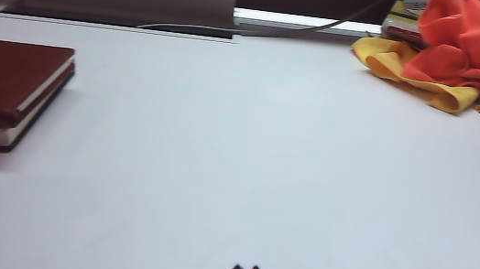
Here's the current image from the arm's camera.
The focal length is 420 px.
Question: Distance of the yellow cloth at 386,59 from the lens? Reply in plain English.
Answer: That's 26.6 inches.

